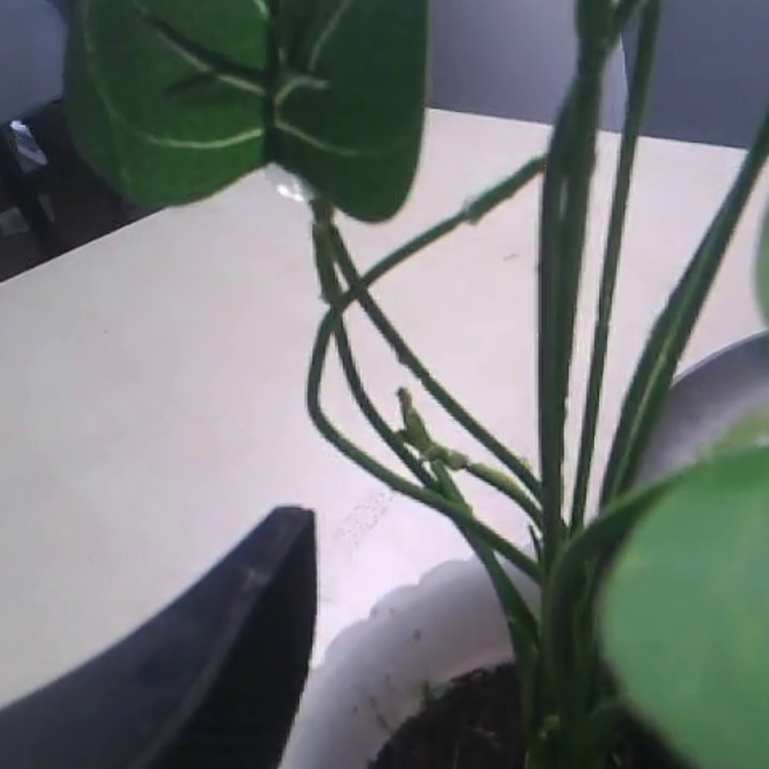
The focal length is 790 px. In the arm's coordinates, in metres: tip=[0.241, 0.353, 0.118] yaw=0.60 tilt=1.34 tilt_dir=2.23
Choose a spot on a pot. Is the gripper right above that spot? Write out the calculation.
Pot: at (388, 673)
Going straight down, the gripper lands: below the picture
Offset right in the picture ~ -0.036 m
Offset up in the picture ~ 0.034 m
Picture right, in the arm's axes = (cos(yaw), sin(yaw)) = (cos(0.60), sin(0.60)) = (0.825, 0.565)
Picture up, in the arm's axes = (-sin(yaw), cos(yaw)) = (-0.565, 0.825)
Move = offset right * picture right + offset up * picture up = -0.036 * (0.825, 0.565) + 0.034 * (-0.565, 0.825) = (-0.049, 0.008) m
New position = tip + move = (0.241, 0.353) + (-0.049, 0.008) = (0.192, 0.361) m
Length of the move = sqrt((-0.049)**2 + 0.008**2) = 0.050 m
Lined up (within 0.02 m)? 0.050 >= 0.02, so no
